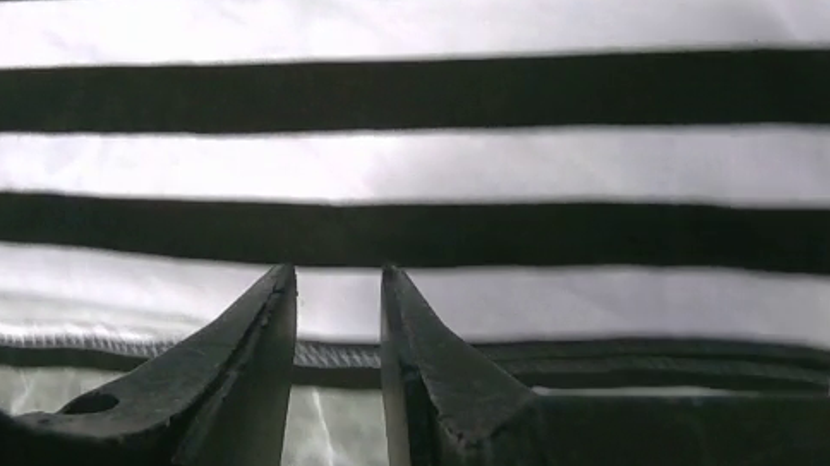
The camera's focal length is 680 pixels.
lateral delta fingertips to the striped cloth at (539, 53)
Right 4.9 cm.
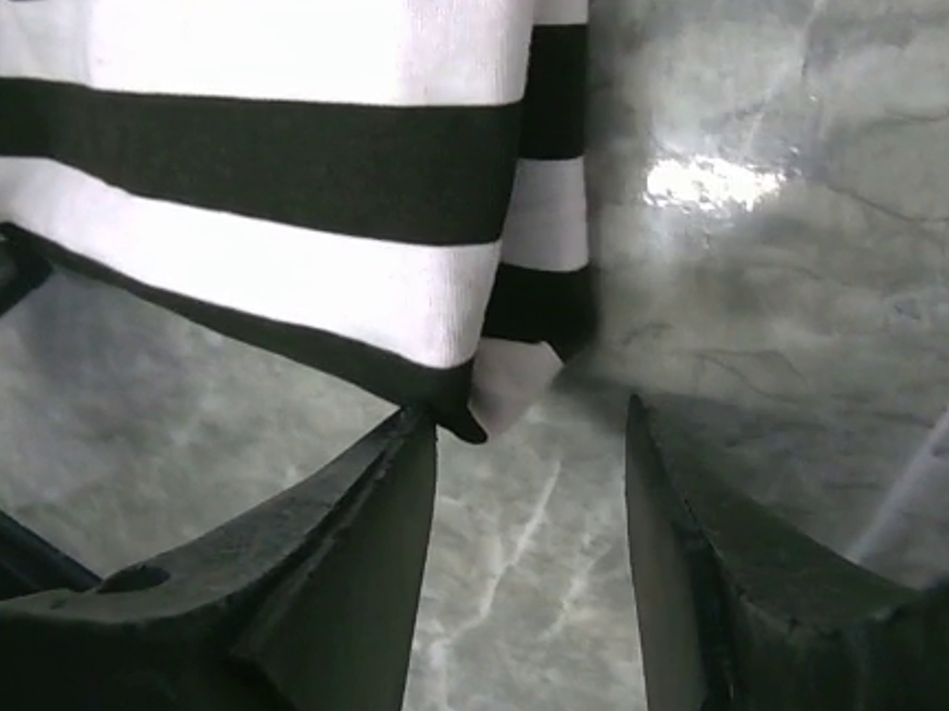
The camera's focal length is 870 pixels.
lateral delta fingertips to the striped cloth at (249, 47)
Left 4.4 cm.
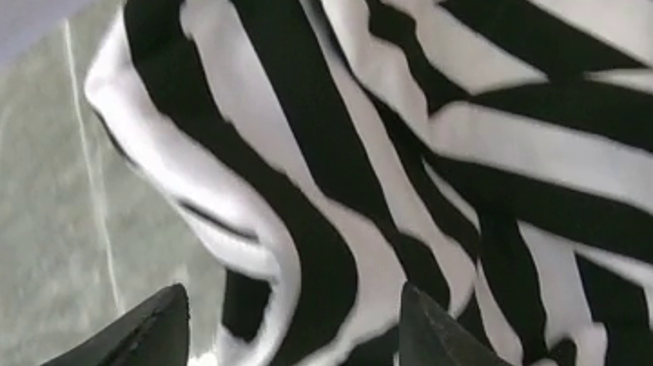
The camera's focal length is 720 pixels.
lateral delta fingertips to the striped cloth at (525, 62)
Right 7.9 cm.
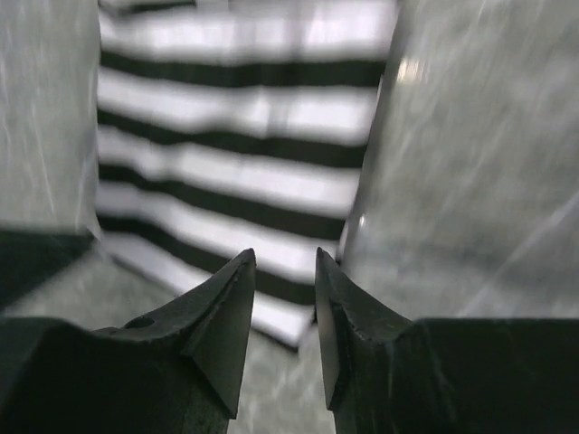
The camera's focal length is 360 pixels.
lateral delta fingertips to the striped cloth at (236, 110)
Left 2.9 cm.
